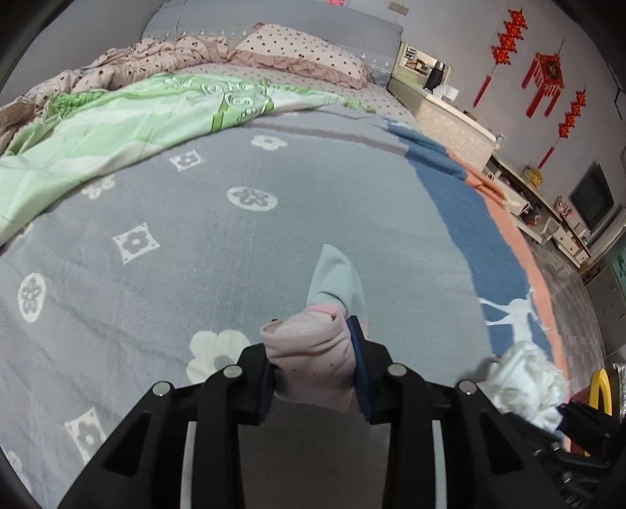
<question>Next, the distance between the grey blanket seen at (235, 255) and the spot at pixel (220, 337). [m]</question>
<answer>0.062 meters</answer>
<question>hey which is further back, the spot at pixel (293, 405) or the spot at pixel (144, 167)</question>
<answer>Probably the spot at pixel (144, 167).</answer>
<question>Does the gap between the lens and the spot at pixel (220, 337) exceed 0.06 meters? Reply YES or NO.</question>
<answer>YES</answer>
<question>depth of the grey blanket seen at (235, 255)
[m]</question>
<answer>I'd estimate 0.168 meters.</answer>
